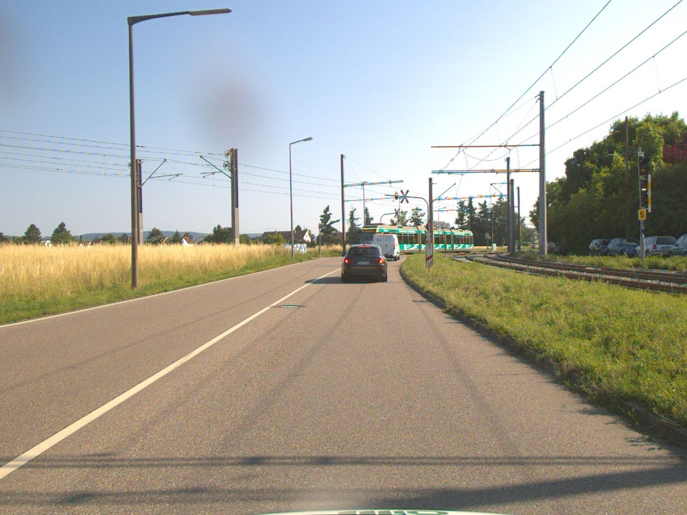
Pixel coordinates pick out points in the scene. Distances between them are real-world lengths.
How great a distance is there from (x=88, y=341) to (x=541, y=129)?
41604mm

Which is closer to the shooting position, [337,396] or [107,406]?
[107,406]

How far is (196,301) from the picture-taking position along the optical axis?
18647mm

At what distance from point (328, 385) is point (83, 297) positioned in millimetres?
13525

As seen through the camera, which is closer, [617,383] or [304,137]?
[617,383]

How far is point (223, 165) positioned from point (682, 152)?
35.0m

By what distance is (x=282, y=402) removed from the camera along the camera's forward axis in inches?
265

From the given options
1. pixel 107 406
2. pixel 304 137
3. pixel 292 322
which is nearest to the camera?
pixel 107 406

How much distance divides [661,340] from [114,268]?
74.6 feet

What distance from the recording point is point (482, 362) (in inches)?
354

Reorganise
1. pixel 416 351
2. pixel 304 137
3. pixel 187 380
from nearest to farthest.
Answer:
pixel 187 380, pixel 416 351, pixel 304 137

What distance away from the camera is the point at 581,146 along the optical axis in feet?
229

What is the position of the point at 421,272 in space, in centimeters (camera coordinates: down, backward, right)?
(56, -2774, 312)

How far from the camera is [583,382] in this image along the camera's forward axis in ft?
23.9

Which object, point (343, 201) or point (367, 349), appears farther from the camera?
point (343, 201)

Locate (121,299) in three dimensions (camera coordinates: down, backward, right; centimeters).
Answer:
(113, -1971, -628)

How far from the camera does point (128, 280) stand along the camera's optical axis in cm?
2475

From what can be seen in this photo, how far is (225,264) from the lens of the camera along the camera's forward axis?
1451 inches

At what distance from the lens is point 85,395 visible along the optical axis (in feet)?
23.2

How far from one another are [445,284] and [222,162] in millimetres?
30227

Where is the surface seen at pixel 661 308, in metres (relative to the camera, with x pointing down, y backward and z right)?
(0.63, -8.82, 4.08)

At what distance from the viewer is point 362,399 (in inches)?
271

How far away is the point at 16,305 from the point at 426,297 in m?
10.5
